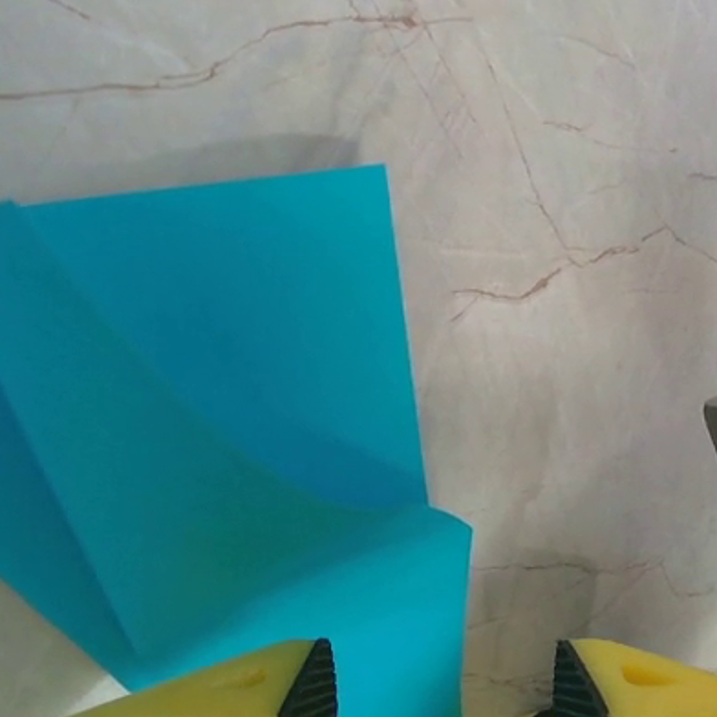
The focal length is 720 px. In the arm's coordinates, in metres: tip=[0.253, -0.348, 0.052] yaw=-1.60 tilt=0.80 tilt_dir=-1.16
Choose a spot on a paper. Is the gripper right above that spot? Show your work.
Paper: at (145, 397)
Where the gripper would land: (319, 609)
Gap right in the image ≈ -0.024 m
Gap up in the image ≈ 0.035 m
Image right, in the arm's axes = (cos(yaw), sin(yaw)) = (cos(-1.60), sin(-1.60)) = (-0.029, -1.000)
Image up, in the arm's axes = (-sin(yaw), cos(yaw)) = (1.000, -0.029)
Move = gap right × image right + gap up × image up = -0.024 × (-0.029, -1.000) + 0.035 × (1.000, -0.029) = (0.036, 0.023) m
Goal = tip + move = (0.253, -0.348) + (0.036, 0.023) = (0.289, -0.325) m
Distance to move = √(0.036² + 0.023²) = 0.043 m
Lined up (within 0.02 m)? 0.043 ≥ 0.02, so no
